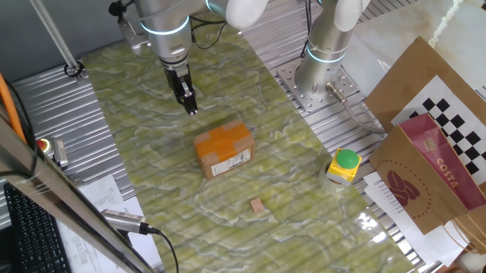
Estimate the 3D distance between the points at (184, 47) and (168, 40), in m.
0.048
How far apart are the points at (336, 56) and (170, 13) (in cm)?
60.4
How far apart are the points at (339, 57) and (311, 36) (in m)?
0.114
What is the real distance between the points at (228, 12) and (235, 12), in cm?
1.6
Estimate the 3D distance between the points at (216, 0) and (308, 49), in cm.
53.8
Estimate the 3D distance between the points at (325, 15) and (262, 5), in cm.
37.5
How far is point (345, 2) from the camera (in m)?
0.903
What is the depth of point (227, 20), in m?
0.680
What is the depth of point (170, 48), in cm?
75.3
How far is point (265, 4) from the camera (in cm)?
68.8
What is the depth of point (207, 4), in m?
0.693
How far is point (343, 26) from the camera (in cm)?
98.8
